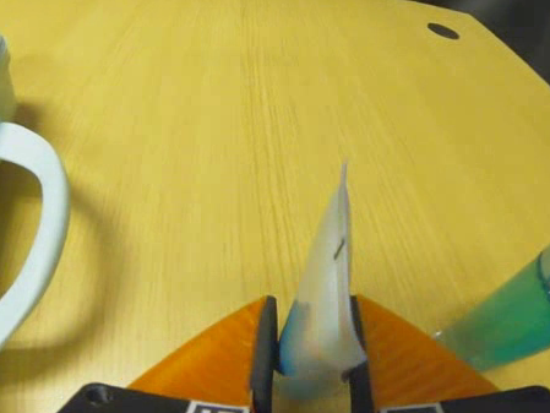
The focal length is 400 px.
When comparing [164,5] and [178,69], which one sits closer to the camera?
[178,69]

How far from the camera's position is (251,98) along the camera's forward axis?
299 mm

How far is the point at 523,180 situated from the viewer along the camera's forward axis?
28.2 cm

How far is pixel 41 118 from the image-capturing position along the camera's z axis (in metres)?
0.248

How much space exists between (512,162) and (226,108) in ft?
0.820

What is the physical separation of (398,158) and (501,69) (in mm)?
308

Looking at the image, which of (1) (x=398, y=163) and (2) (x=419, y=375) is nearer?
(2) (x=419, y=375)

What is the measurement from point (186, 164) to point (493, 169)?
0.782ft

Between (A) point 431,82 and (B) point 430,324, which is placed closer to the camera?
(B) point 430,324

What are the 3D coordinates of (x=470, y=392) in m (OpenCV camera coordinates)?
(0.046, 0.056, 0.080)

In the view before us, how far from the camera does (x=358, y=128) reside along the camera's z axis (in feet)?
0.966

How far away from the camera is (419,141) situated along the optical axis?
0.963 ft

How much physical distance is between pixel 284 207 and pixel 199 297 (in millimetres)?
80

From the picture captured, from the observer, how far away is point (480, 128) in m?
0.323

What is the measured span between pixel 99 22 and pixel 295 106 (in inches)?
9.95

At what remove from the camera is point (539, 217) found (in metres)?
0.255

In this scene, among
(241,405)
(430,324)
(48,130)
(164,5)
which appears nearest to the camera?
(241,405)

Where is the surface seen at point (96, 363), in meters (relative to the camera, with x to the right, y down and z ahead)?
(-0.083, 0.086, 0.156)

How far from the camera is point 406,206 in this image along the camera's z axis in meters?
0.246

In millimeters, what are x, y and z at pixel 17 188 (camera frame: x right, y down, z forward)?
(-162, -5, 209)

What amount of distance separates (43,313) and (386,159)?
247 mm

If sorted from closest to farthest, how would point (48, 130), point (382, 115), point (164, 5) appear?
point (48, 130) < point (382, 115) < point (164, 5)

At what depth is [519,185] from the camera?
10.89 inches
